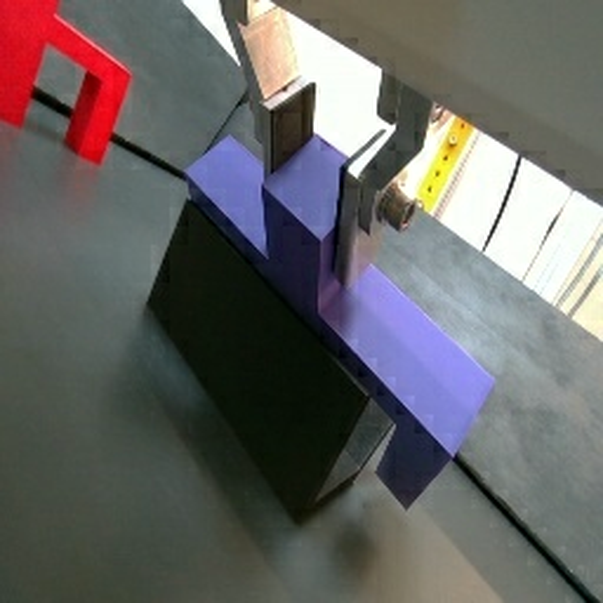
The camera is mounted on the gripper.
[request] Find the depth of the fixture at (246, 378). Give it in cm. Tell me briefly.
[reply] Depth: 16.2 cm.
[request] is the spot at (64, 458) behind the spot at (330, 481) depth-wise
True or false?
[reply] False
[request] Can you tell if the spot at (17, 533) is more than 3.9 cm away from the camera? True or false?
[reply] True
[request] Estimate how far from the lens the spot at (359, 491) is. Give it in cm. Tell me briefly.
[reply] 19.1 cm.
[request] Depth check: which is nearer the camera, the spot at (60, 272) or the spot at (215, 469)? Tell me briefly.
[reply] Should be the spot at (215, 469).
